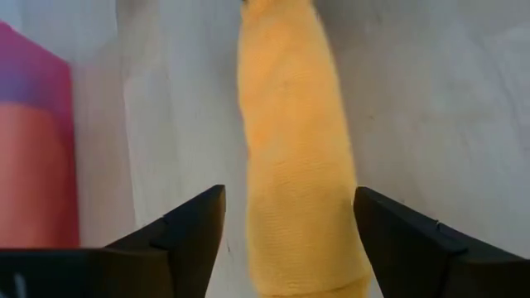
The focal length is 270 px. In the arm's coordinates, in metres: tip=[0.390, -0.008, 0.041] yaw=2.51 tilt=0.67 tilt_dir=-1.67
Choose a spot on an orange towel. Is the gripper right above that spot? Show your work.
Orange towel: at (308, 261)
Spot straight below the gripper: (298, 198)
Gap right in the picture: about 0.004 m
Gap up in the picture: about -0.026 m
Picture right, in the arm's axes = (cos(yaw), sin(yaw)) = (cos(2.51), sin(2.51)) = (-0.807, 0.590)
Picture up, in the arm's axes = (-sin(yaw), cos(yaw)) = (-0.590, -0.807)
Move = gap right * picture right + gap up * picture up = 0.004 * (-0.807, 0.590) + (-0.026) * (-0.590, -0.807) = (0.012, 0.023) m
Goal = tip + move = (0.390, -0.008) + (0.012, 0.023) = (0.402, 0.015) m
Length of the move = sqrt(0.012^2 + 0.023^2) = 0.026 m
Lined up (within 0.02 m)? 0.026 >= 0.02, so no
